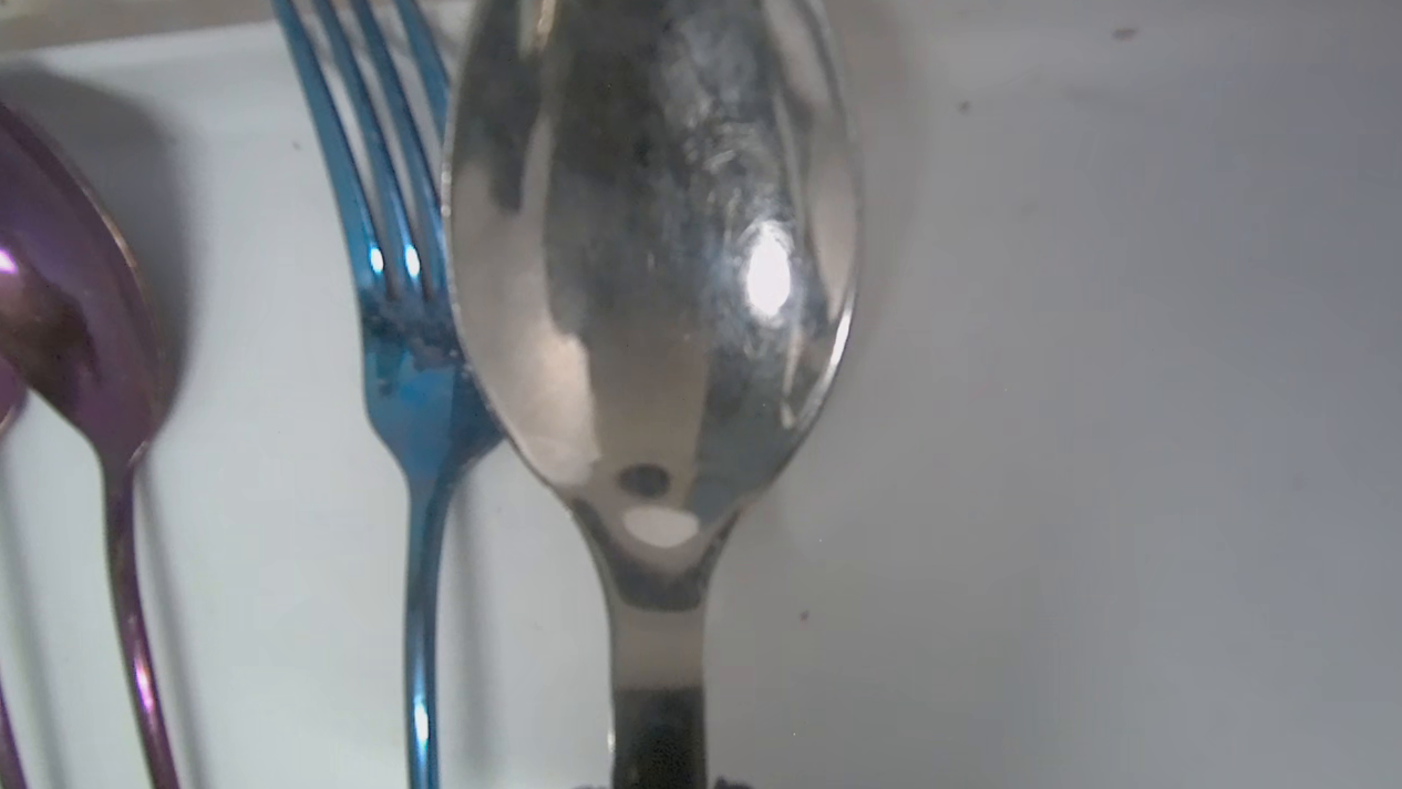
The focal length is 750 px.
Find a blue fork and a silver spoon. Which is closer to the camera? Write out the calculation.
Blue fork: pixel (430, 413), depth ≈ 9.2 cm
Silver spoon: pixel (651, 146), depth ≈ 7.1 cm
Depths: 7.1 < 9.2
Answer: silver spoon
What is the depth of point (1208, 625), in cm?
8.1
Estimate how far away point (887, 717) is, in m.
0.091
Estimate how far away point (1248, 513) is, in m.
0.079
